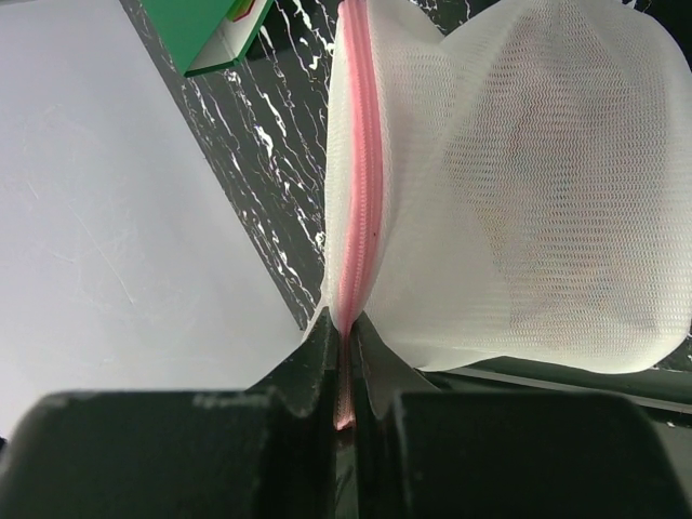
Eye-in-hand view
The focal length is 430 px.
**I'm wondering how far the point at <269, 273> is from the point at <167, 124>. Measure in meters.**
0.307 meters

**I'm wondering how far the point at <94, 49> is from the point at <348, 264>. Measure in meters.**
0.776 meters

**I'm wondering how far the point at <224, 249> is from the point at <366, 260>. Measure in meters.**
0.672 meters

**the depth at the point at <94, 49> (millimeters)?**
674 millimeters

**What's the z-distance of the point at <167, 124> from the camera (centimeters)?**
71.7 centimeters

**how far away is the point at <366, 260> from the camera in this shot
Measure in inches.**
4.5 inches

